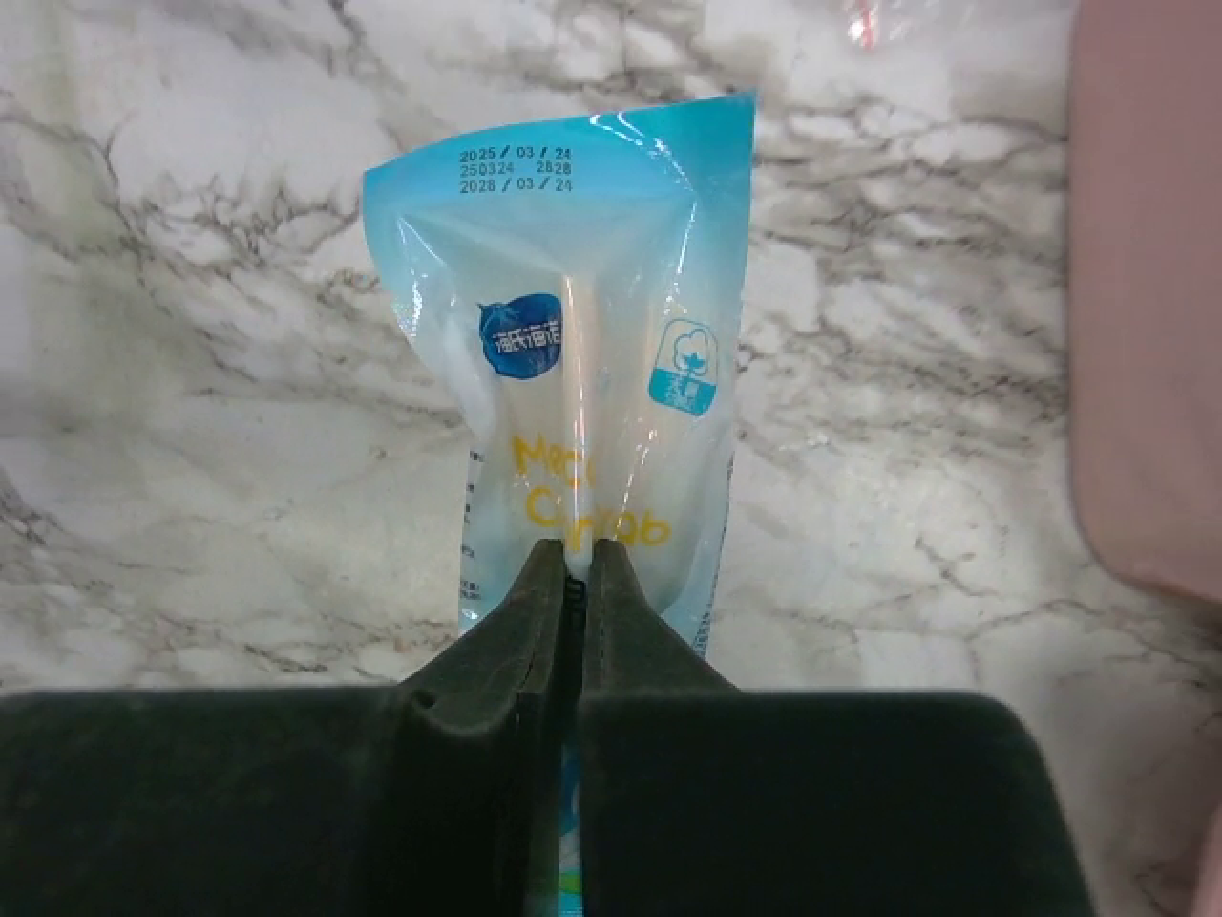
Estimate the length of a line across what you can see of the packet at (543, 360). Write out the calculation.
Actual size ≈ 6.0 cm
Opposite edges: (417, 352), (733, 374)
Size in pixels = √((733 − 417)² + (374 − 352)²) = 317 px
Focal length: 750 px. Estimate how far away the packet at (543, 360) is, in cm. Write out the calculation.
Depth = focal length × actual size ÷ size in pixels = 750 × 6.0 ÷ 317 = 14.2 cm
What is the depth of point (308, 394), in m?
0.265
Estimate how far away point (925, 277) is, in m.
0.258
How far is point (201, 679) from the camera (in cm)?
26.6
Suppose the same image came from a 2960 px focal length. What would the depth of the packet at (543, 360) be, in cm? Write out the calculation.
Depth = focal length × actual size ÷ size in pixels = 2960 × 6.0 ÷ 317 = 56.0 cm
